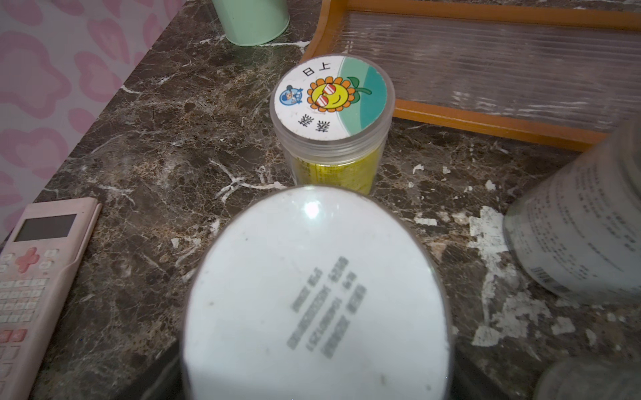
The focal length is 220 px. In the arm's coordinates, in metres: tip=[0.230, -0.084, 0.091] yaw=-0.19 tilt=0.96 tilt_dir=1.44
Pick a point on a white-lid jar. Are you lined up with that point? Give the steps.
White-lid jar: pixel (312, 293)
Spot straight below the gripper: (313, 325)
Offset right in the image ≈ 0.003 m
Offset up in the image ≈ 0.008 m
Image right, in the arm's axes = (cos(yaw), sin(yaw)) = (cos(-0.19), sin(-0.19)) = (0.982, -0.189)
Image up, in the arm's axes = (-sin(yaw), cos(yaw)) = (0.189, 0.982)
Move = offset right × image right + offset up × image up = 0.003 × (0.982, -0.189) + 0.008 × (0.189, 0.982) = (0.004, 0.007) m
Goal = tip + move = (0.230, -0.084) + (0.004, 0.007) = (0.234, -0.077) m
Length of the move = √(0.004² + 0.007²) = 0.008 m
Lined up (within 0.02 m)? 0.008 < 0.02, so yes
